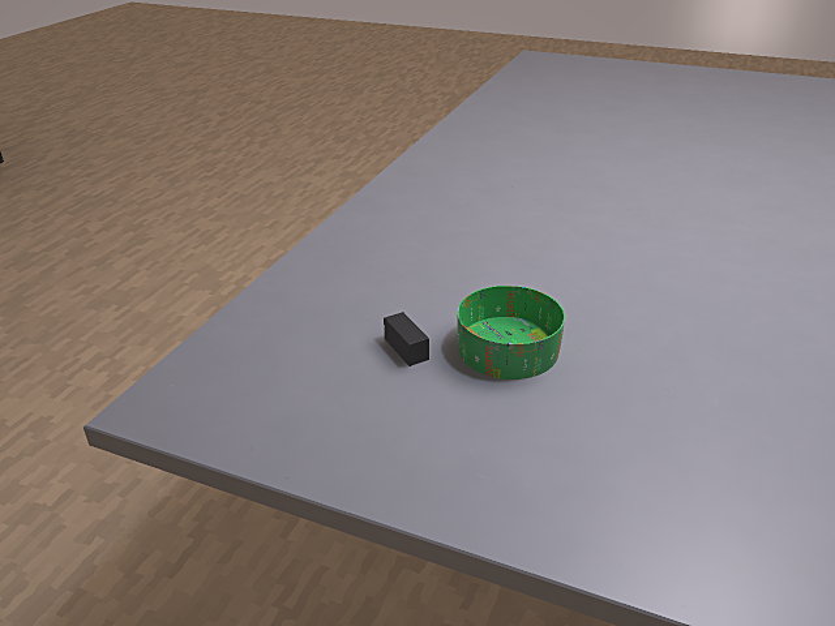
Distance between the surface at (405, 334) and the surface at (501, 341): 121mm
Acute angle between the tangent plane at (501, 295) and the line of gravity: 1 degree
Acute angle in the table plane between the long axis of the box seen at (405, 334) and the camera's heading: 28 degrees
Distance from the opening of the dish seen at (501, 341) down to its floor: 45mm
